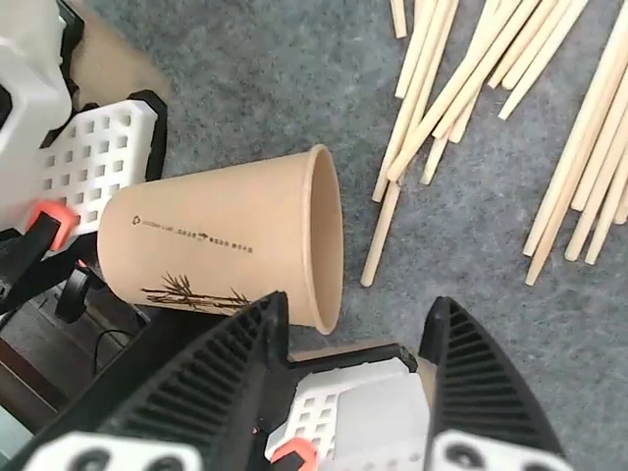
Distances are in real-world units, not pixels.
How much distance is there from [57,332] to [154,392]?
191mm

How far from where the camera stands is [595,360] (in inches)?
8.84

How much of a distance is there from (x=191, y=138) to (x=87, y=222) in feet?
0.20

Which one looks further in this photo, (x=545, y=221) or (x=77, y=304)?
(x=77, y=304)

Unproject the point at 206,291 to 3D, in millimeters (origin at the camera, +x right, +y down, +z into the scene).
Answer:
(-44, 21, 166)

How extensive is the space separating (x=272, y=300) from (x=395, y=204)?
0.10 meters

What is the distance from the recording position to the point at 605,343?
0.22m

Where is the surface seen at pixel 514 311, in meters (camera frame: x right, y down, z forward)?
(0.095, 0.038, 0.221)

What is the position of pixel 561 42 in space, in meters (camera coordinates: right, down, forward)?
(0.101, -0.082, 0.188)

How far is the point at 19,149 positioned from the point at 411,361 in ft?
0.66

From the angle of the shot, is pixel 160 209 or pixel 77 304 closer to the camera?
pixel 160 209

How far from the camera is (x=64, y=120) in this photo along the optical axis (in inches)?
7.19

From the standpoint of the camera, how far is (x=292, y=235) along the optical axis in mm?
144

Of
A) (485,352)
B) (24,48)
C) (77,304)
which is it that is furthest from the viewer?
(77,304)

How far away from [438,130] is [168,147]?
0.411 feet

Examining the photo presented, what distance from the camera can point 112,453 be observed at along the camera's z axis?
71 millimetres

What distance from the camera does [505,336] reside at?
0.738 feet

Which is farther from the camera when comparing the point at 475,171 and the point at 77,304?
the point at 77,304

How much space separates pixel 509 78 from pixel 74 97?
0.20m

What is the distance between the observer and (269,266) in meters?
0.15

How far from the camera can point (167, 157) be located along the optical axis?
0.699ft

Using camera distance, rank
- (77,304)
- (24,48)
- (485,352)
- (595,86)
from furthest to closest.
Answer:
(77,304) → (595,86) → (24,48) → (485,352)

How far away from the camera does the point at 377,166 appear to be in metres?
0.21
